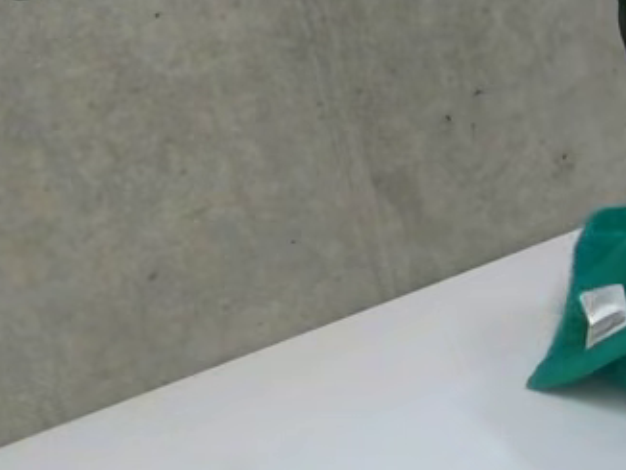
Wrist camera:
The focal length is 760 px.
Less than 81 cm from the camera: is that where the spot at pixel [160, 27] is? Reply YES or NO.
YES
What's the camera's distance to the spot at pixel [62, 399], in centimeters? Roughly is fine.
It's about 68 cm away.
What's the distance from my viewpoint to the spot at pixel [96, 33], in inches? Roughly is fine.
Maybe 24 in.
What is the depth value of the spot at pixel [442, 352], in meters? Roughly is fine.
Close to 0.62 m.
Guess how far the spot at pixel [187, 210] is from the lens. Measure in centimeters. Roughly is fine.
The camera is 67 cm from the spot at pixel [187, 210].
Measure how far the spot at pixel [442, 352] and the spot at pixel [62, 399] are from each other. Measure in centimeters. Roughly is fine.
Estimated: 33 cm.
